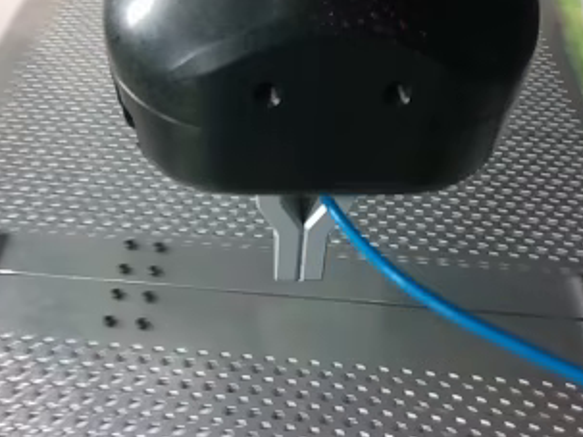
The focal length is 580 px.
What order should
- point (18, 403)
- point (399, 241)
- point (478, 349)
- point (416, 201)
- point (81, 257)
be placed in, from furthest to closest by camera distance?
point (416, 201), point (399, 241), point (81, 257), point (478, 349), point (18, 403)

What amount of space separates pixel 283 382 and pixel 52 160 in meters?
0.375

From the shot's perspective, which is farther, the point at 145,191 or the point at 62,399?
the point at 145,191

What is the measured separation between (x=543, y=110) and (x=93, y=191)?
56.1 cm

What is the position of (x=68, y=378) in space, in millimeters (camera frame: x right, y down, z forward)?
(-192, 137, 490)

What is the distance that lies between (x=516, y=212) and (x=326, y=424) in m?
0.323

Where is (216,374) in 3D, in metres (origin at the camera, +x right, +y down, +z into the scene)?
(-0.065, 0.136, 0.501)

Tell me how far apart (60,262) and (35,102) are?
262 millimetres

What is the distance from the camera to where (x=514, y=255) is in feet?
1.999

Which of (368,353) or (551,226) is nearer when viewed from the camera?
(368,353)

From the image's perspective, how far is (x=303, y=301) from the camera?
556mm

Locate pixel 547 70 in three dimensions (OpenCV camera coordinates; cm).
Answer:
(34.5, -20.0, 82.4)

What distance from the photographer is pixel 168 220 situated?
2.009 ft

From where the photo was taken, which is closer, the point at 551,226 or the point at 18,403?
the point at 18,403

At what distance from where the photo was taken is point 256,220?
0.621 metres

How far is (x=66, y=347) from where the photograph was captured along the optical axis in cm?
50.8

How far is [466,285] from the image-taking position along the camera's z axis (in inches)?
22.83

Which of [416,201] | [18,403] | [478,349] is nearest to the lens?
[18,403]

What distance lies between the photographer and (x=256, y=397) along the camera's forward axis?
489mm

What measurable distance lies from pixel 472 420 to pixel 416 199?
25.1cm

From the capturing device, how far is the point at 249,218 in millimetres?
622

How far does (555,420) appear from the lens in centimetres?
49.5

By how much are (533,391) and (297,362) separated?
8.00 inches
